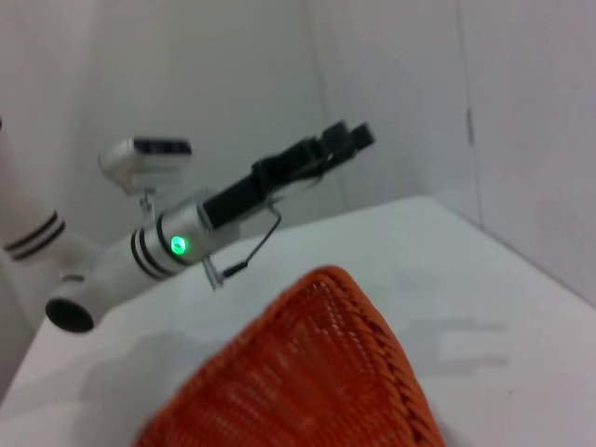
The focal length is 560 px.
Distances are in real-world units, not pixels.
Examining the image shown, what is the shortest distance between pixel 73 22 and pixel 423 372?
3.380 feet

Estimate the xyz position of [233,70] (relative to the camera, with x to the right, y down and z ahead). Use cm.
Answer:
(-16.3, -35.4, 129.6)

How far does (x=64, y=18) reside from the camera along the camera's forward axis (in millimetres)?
1156

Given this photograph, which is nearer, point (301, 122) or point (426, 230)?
point (426, 230)

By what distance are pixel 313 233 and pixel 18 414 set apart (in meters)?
0.460

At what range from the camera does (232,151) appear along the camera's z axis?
4.459ft

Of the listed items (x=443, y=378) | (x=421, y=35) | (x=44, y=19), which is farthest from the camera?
(x=44, y=19)

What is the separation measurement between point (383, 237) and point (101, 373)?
0.407 m

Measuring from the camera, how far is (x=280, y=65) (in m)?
1.336

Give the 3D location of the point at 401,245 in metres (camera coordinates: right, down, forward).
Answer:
(0.132, 0.028, 0.763)

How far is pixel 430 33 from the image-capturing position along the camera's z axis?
2.428 feet

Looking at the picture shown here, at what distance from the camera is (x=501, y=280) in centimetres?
62.5

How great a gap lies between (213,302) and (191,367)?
0.456ft

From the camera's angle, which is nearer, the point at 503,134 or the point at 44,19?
the point at 503,134

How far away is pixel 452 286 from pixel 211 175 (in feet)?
2.763

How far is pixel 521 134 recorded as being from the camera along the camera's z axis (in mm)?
592

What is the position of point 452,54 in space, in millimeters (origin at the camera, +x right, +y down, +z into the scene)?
(181, -209, 696)

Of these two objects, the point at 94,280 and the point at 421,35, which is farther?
the point at 421,35

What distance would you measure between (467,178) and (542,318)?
256 mm

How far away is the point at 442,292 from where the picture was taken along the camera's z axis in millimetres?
626

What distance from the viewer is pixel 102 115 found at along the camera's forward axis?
1234 millimetres

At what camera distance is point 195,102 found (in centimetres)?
128.9

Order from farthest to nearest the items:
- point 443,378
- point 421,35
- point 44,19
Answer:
point 44,19
point 421,35
point 443,378
